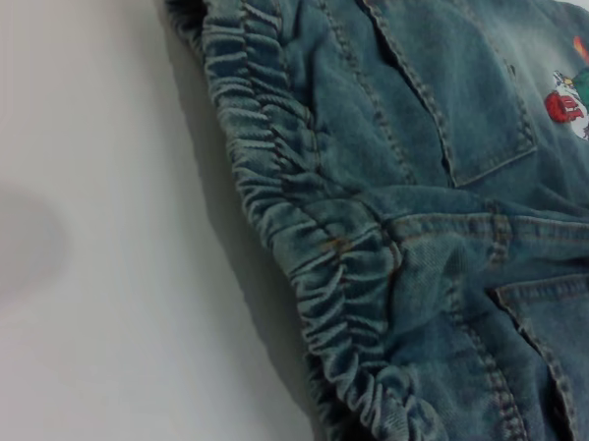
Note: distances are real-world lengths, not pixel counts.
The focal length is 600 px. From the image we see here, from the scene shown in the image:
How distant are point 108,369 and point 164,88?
0.358 feet

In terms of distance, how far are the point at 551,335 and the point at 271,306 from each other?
15.1 centimetres

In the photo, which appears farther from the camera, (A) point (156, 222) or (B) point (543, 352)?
(B) point (543, 352)

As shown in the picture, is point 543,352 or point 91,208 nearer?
point 91,208

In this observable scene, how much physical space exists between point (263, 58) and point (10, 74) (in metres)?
0.096

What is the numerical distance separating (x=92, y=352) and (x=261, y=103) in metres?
0.114

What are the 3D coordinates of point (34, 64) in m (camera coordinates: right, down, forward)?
(-0.086, -0.052, 0.200)

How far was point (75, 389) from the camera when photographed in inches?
6.60

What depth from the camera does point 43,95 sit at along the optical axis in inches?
7.78

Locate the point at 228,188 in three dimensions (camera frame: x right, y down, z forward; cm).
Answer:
(-2.5, -1.3, 23.0)

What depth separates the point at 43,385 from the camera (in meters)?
0.163

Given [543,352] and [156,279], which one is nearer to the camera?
[156,279]

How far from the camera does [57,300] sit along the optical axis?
0.174 m

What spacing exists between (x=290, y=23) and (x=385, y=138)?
0.068m

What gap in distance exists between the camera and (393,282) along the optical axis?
0.224 metres

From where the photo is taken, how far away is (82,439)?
0.164 m

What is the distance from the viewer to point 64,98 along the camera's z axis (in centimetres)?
20.2

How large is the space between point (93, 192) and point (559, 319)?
23.4 centimetres

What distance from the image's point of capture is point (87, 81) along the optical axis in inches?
8.27

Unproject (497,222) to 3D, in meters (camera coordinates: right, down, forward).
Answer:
(0.089, 0.001, 0.266)

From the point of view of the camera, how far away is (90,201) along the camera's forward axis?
0.633ft
